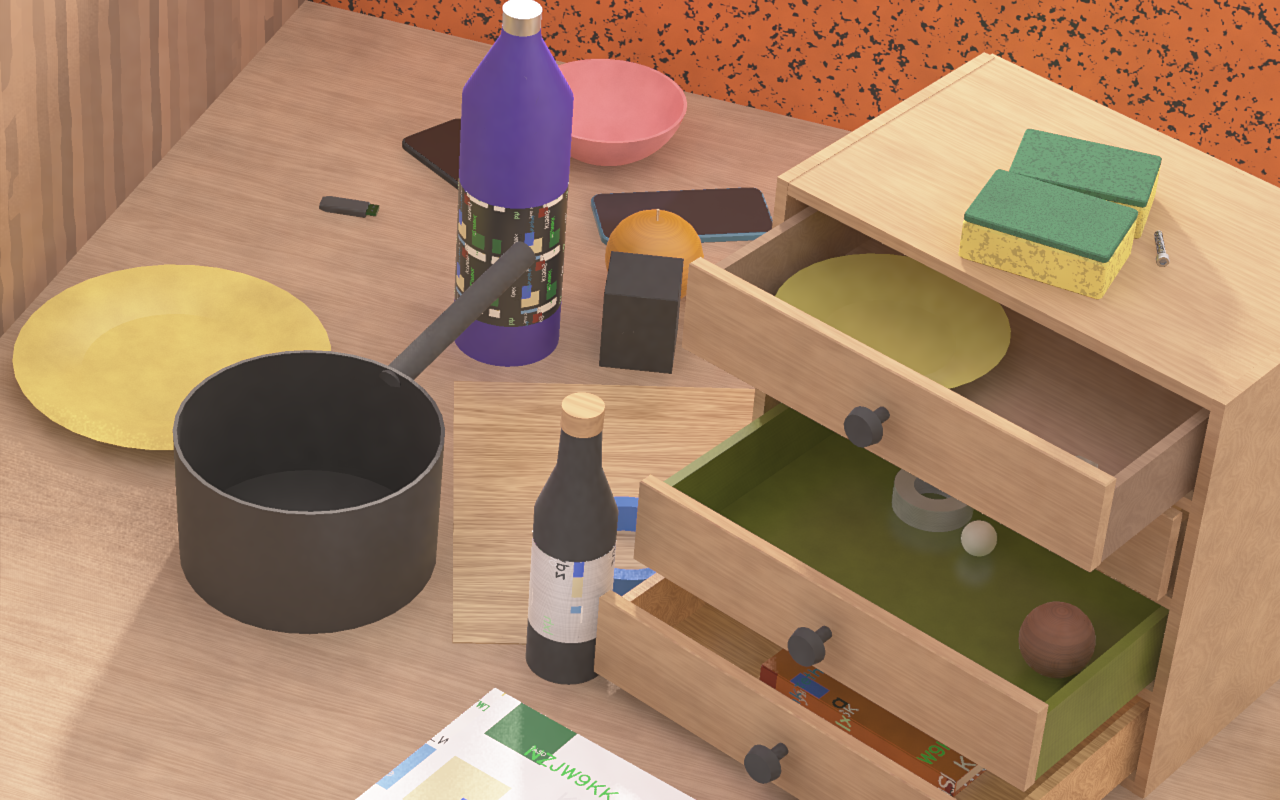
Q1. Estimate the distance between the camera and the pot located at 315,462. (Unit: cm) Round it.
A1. roughly 263 centimeters

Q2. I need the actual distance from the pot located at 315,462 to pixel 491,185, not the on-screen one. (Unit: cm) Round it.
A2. roughly 26 centimeters

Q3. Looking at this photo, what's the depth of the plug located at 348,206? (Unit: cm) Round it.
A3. roughly 293 centimeters

